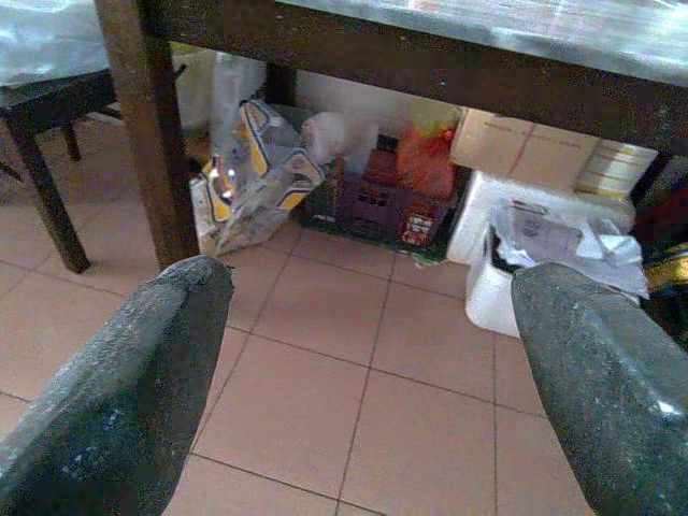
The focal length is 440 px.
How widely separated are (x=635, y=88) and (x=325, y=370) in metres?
0.71

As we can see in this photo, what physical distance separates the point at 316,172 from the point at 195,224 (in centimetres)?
35.0

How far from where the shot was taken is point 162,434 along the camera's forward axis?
65 mm

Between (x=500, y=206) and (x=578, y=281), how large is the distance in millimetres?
952

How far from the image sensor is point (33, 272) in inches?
39.16

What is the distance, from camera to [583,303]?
7.5 centimetres

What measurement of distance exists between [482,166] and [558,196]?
0.606ft

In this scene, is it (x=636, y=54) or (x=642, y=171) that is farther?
(x=642, y=171)

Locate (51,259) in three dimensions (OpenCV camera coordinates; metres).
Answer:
(-0.693, 0.011, 1.028)

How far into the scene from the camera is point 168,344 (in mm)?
67

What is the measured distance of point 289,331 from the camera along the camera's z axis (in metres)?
0.97

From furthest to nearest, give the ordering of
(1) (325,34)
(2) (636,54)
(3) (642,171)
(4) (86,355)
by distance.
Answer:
(3) (642,171)
(1) (325,34)
(2) (636,54)
(4) (86,355)

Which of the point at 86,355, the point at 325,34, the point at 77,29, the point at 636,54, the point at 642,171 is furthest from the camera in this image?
the point at 642,171

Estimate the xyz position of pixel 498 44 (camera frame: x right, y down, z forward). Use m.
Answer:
(0.153, -0.210, 0.434)

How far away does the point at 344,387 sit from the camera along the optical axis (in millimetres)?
895

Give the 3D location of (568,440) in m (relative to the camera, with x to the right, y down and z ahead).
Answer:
(0.040, 0.033, 0.078)

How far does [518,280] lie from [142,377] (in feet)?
0.27

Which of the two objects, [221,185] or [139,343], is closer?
[139,343]

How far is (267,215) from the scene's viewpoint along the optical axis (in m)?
1.04

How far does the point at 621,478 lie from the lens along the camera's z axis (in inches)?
2.49

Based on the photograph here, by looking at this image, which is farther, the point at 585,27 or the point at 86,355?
the point at 585,27

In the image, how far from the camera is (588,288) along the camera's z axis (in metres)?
0.08

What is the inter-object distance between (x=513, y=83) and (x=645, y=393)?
0.49 m
